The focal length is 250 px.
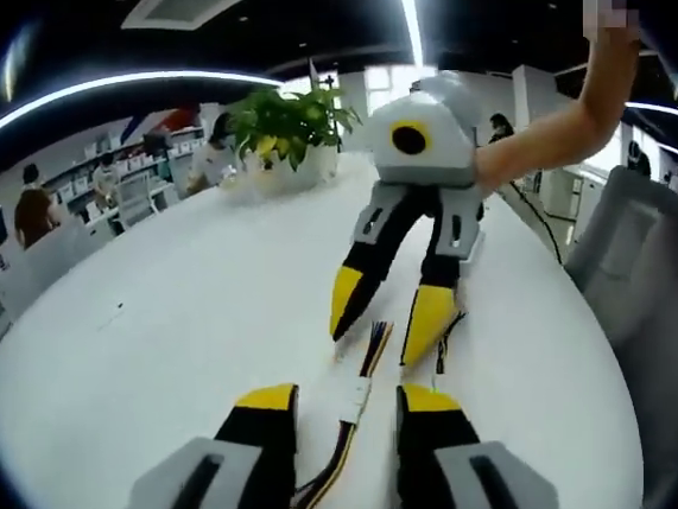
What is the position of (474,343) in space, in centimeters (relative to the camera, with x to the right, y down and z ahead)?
(10.6, 6.9, 16.7)

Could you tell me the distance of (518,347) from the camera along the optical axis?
15.3 centimetres

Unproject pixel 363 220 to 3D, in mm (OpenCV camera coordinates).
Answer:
(19, -26, 191)

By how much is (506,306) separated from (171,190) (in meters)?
3.399

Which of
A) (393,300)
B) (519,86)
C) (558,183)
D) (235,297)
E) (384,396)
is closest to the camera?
(384,396)

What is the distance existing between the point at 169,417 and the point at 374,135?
0.836ft

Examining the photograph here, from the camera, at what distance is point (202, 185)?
1.381 m

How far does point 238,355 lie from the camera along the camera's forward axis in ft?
0.599

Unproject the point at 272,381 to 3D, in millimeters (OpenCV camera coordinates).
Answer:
(-49, 90, 158)

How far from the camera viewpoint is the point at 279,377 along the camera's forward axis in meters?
0.161

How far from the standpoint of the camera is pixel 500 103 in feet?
11.892

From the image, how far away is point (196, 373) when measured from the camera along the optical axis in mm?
164

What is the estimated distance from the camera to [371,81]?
424.7 centimetres

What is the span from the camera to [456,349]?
0.165m

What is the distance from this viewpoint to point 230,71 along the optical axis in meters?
3.696

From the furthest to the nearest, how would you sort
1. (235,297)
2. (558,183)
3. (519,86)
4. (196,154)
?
(519,86) → (558,183) → (196,154) → (235,297)

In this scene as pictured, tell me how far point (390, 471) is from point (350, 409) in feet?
0.158

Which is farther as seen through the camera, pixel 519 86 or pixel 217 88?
pixel 217 88

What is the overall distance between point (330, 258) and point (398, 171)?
0.161m

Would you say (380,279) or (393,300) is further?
(393,300)

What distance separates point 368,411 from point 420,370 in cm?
4.8

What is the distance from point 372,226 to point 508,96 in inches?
226.97

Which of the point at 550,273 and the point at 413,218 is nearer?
the point at 413,218
